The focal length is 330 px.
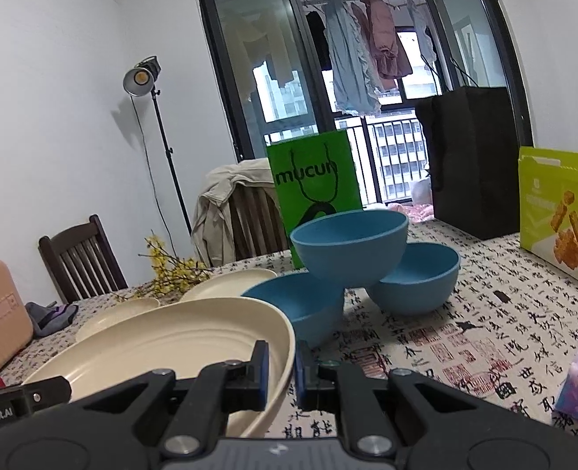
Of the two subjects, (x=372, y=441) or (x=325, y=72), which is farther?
(x=325, y=72)

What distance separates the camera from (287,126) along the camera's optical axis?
2358 mm

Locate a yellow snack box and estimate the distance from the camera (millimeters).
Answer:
[557,213], 427 millimeters

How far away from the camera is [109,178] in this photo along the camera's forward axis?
160.6 centimetres

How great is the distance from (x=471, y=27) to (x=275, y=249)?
8.808 ft

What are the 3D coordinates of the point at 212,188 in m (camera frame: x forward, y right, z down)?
(1.470, -0.348, -0.218)

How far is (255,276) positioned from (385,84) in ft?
10.496

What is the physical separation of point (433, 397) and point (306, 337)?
1.072 feet

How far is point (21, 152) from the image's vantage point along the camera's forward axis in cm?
92.6

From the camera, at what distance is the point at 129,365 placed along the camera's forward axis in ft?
0.605

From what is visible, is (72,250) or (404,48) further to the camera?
(404,48)

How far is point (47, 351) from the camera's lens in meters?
0.583

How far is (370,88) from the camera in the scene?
2598 mm

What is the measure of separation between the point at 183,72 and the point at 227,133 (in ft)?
1.826

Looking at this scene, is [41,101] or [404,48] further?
[404,48]

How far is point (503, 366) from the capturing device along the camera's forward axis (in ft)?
0.953

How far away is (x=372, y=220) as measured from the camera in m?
0.474

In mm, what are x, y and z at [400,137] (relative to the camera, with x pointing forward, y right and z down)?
(4002, 1456, -1295)
